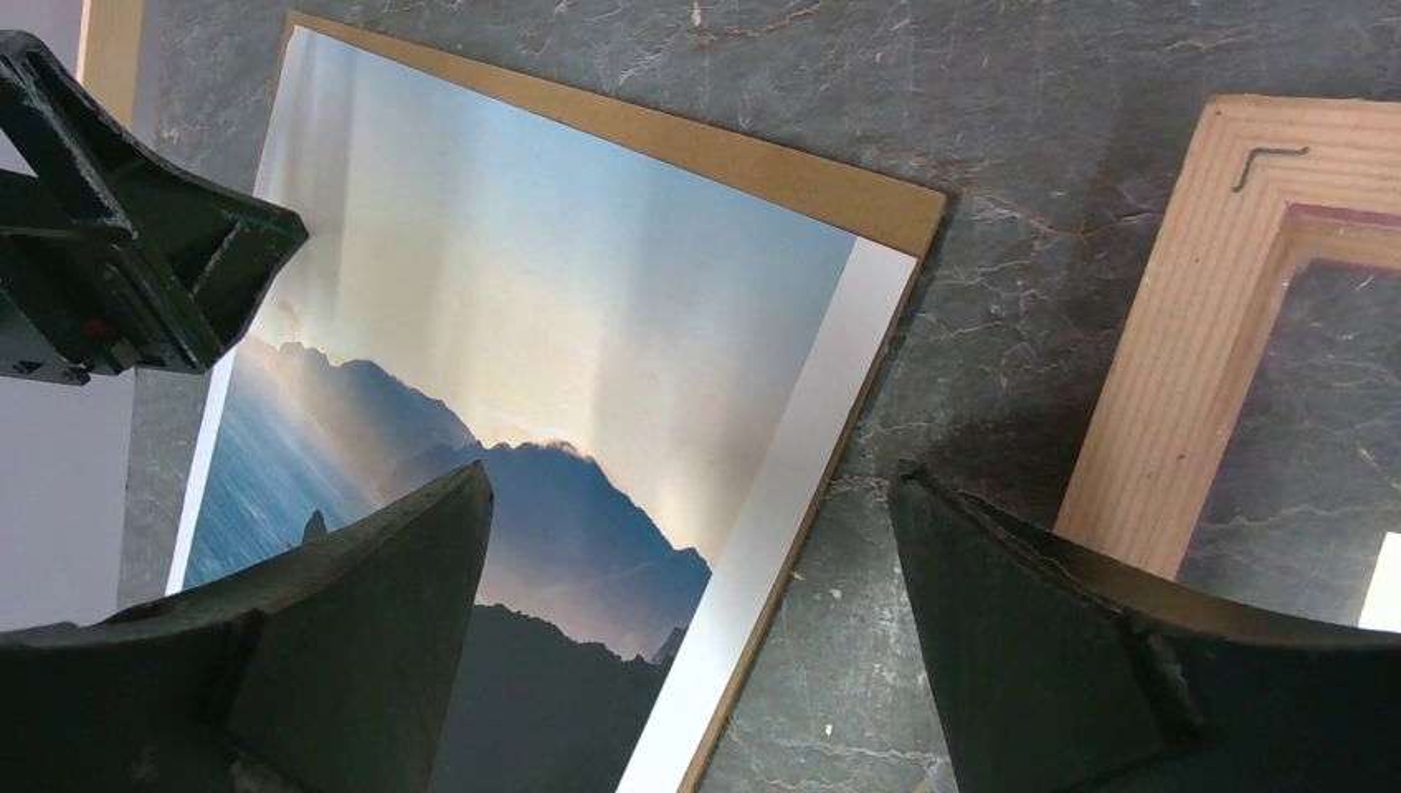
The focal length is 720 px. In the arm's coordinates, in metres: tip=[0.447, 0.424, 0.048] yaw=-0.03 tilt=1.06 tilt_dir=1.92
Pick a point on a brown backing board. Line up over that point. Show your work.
Brown backing board: pixel (888, 210)
Going straight down, the gripper lands at: (765, 473)
Gap right in the picture ≈ 0.032 m
Gap up in the picture ≈ 0.060 m
Picture right, in the arm's axes = (cos(yaw), sin(yaw)) = (cos(-0.03), sin(-0.03)) = (1.000, -0.030)
Picture up, in the arm's axes = (-sin(yaw), cos(yaw)) = (0.030, 1.000)
Move = gap right · picture right + gap up · picture up = 0.032 · (1.000, -0.030) + 0.060 · (0.030, 1.000) = (0.034, 0.059) m
Goal = tip + move = (0.447, 0.424) + (0.034, 0.059) = (0.481, 0.483) m
Distance to move = √(0.034² + 0.059²) = 0.068 m
Lined up already (within 0.02 m)? 0.068 ≥ 0.02, so no
